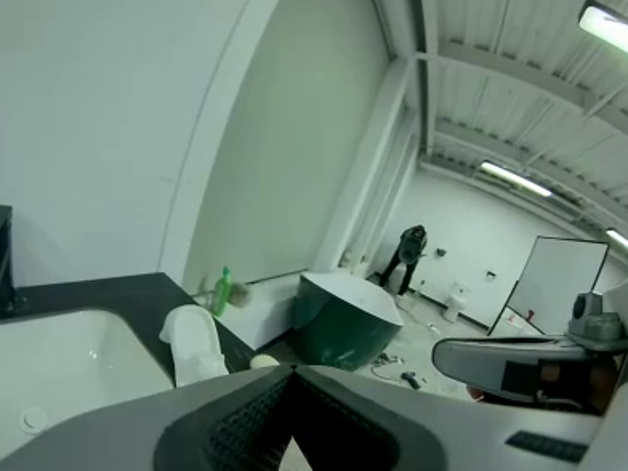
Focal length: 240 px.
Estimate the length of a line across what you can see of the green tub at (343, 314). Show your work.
Physical size ≈ 67.8 cm
Edge pixels: (290, 312), (399, 329)
Size in the image = √((399 - 290)² + (329 - 312)²) = 110 px
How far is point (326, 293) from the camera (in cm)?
133.0
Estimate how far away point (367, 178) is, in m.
1.945
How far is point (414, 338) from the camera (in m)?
2.564
